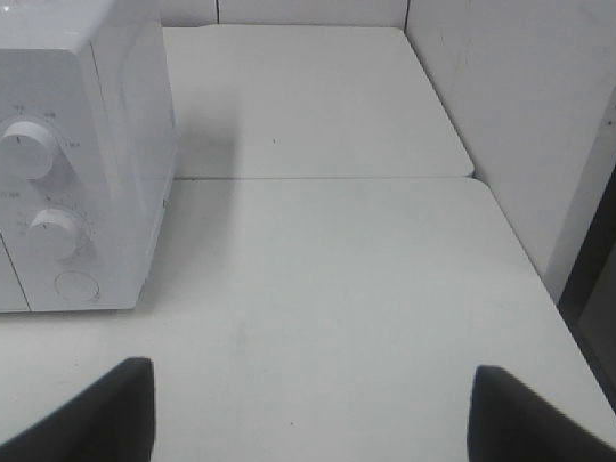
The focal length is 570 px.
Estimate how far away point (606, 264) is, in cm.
130.9
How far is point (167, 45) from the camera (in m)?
1.017
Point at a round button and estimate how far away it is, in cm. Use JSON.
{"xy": [27, 147], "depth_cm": 38.5}
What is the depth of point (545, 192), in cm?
57.0
